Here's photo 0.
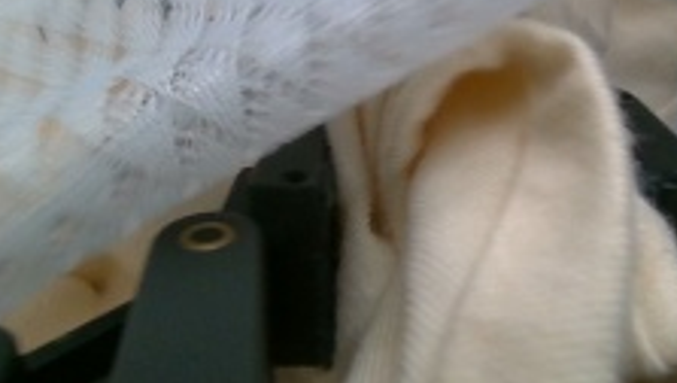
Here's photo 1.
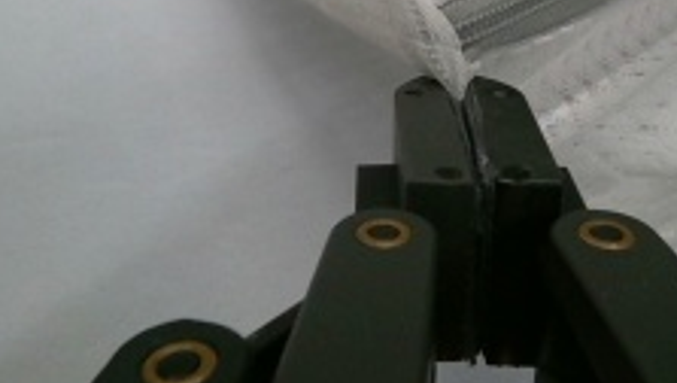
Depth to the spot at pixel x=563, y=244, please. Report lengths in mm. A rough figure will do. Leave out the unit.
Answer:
69
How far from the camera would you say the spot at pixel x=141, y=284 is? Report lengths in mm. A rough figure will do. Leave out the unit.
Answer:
114
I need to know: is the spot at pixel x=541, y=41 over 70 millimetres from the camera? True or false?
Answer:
True
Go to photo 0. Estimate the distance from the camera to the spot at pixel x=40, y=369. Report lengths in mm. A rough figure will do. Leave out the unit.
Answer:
70
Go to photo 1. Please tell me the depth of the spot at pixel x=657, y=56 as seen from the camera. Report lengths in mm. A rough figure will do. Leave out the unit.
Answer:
131
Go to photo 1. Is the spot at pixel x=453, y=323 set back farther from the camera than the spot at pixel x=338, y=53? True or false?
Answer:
False
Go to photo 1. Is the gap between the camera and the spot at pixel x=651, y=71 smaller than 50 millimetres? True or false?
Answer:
False
